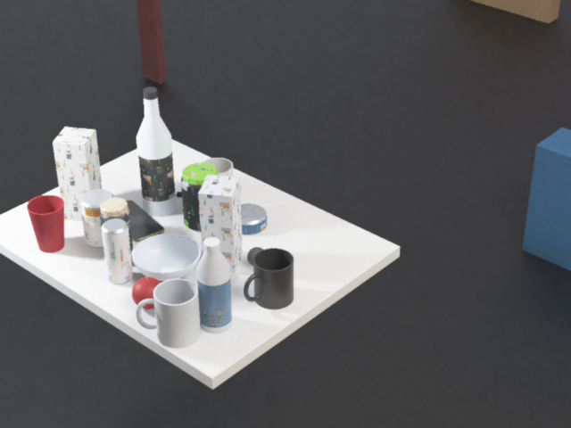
* **foreground pick, the mug seen at column 174, row 313 vs the spot at column 159, row 393:** The mug seen at column 174, row 313.
* **range delta the spot at column 211, row 162 minus the bottle seen at column 214, row 289:** 0.4 m.
* **the mug seen at column 174, row 313 to the spot at column 172, row 259 dist:** 0.3 m.
* **the bowl seen at column 166, row 256 camera depth:** 2.3 m.
